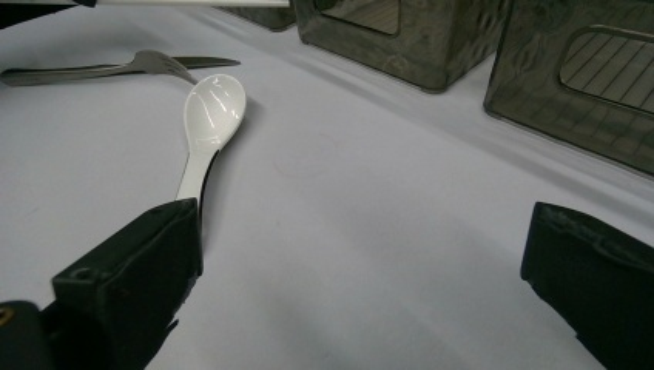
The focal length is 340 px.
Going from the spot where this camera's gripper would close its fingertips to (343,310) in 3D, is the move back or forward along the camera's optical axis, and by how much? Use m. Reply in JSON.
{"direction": "forward", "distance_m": 0.023}

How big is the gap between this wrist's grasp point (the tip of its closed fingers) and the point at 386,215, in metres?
0.056

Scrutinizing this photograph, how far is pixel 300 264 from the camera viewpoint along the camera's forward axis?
0.498 feet

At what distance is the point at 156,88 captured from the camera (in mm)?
278

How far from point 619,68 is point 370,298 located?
23.2 centimetres

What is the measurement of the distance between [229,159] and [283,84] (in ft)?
0.280

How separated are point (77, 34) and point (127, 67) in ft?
0.515

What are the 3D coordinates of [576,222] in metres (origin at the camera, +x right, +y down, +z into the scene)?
(0.052, 0.008, 0.069)

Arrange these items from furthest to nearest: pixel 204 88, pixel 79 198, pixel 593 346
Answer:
pixel 204 88
pixel 79 198
pixel 593 346

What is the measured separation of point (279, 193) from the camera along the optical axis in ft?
0.598

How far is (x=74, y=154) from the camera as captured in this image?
0.229 meters

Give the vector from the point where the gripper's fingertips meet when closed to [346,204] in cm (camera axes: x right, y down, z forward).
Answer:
(0.1, 0.3, 5.9)

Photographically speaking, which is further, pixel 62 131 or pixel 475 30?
pixel 62 131

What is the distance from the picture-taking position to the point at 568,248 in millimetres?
69

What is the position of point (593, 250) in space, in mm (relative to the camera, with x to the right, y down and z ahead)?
(51, 13, 64)

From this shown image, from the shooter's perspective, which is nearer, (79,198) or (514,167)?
(514,167)

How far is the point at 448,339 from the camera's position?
0.403 ft

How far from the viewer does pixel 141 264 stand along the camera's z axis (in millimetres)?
63

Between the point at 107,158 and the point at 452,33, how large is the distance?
235 mm

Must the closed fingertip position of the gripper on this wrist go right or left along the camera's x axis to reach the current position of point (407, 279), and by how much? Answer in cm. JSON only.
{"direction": "right", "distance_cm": 2.5}

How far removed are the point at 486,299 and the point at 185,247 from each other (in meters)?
0.113

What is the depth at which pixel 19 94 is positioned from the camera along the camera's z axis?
0.298 meters

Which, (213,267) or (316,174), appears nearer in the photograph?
(213,267)

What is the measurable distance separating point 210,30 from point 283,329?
1.059 ft

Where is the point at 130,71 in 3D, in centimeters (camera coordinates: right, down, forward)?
(-17.5, -10.1, 29.7)

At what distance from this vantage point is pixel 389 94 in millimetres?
231

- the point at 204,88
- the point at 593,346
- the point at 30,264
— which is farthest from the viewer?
the point at 204,88
